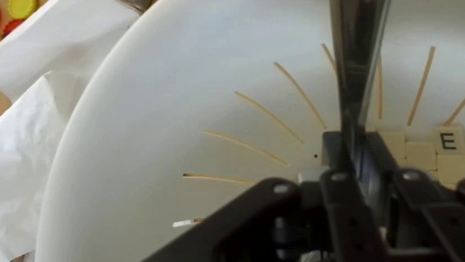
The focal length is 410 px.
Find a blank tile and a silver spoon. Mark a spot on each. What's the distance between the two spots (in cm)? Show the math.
Blank tile: pixel (419, 149), depth ≈ 25.9 cm
Silver spoon: pixel (357, 15), depth ≈ 13.3 cm
Difference in the image plane ≈ 8.4 cm
Depth difference = 25.9 - 13.3 = 12.6 cm
Distance = √(difference in the image plane² + depth difference²) = √(8.4² + 12.6²) = 15.1 cm
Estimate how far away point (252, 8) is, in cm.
17.8
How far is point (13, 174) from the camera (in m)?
0.350
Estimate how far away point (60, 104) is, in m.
0.364
